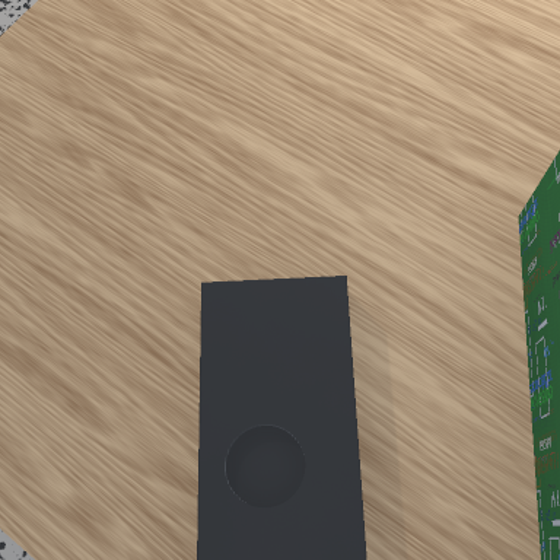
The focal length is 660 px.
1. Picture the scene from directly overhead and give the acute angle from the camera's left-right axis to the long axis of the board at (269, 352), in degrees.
roughly 88°
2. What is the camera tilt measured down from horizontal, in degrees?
roughly 68°
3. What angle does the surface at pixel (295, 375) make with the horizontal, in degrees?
roughly 0°
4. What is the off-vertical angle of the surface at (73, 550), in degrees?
roughly 90°
